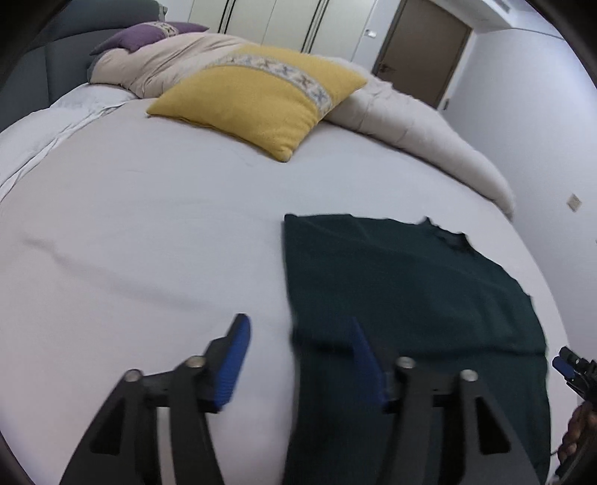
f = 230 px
Operator: Please report the distance between the lens and pixel [193, 294].
A) 9.6 centimeters
B) 17.8 centimeters
Robot: B
Operator: How far apart, point to point, are pixel [193, 294] and pixel [129, 332]?
A) 56.6 centimeters
B) 6.5 centimeters
C) 13.4 centimeters
D) 27.6 centimeters
Robot: B
Operator: What's the 3D distance pixel [361, 94] to pixel [253, 265]?
A) 62.6 centimeters
B) 100.5 centimeters
Robot: A
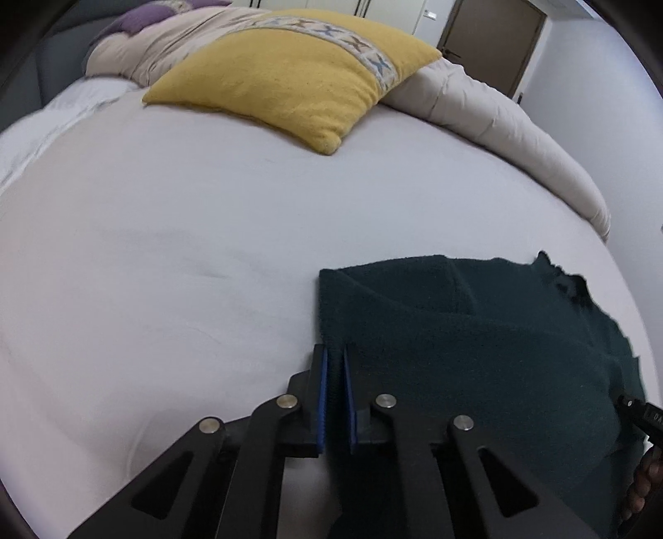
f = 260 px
Operator: Please report the distance between the lens and pixel [397, 358].
A) 21.5 centimeters
B) 12.1 centimeters
Robot: B
Operator: How far apart, point to point, are pixel [333, 263] and pixel [306, 321]?
A) 4.4 centimeters
B) 7.4 centimeters
C) 2.7 centimeters
D) 1.6 centimeters
Robot: A
Operator: What's the 3D distance pixel [368, 126] to pixel [335, 460]?
A) 19.0 centimeters
B) 39.5 centimeters
Robot: B
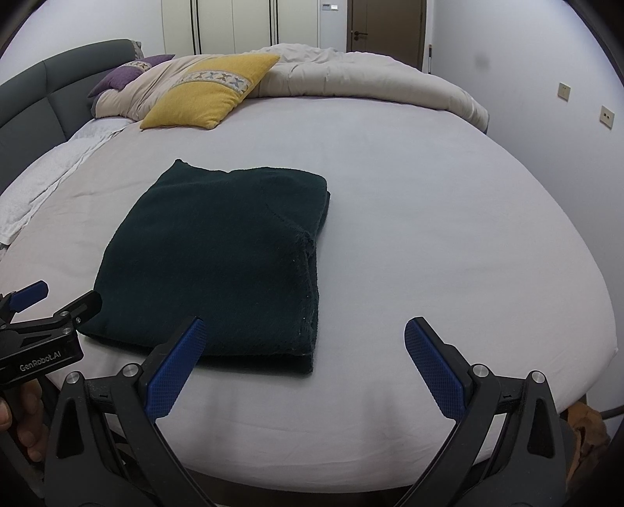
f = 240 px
Operator: Please report the distance between the lens and pixel [216, 149].
A) 24.4 centimeters
B) 43.5 centimeters
C) 13.7 centimeters
Robot: B
Operator: How far apart, point to point, are pixel [216, 149] and pixel [287, 119]?
A) 68.4 centimeters
B) 19.9 centimeters
C) 36.9 centimeters
Robot: B
Operator: What's the 3D distance pixel [461, 116] to pixel [257, 376]?
A) 141.6 centimeters
B) 92.0 centimeters
Robot: B
